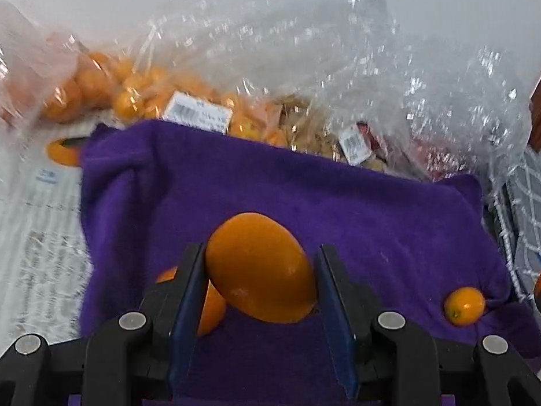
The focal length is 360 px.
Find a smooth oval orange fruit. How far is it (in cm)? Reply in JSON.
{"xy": [261, 274], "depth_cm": 10.7}
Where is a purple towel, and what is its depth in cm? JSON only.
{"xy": [353, 201], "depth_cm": 31.6}
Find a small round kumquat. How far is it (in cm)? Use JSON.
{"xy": [464, 306], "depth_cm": 22.5}
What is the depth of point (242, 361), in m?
0.175
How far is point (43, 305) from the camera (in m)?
0.160
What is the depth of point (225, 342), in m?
0.181
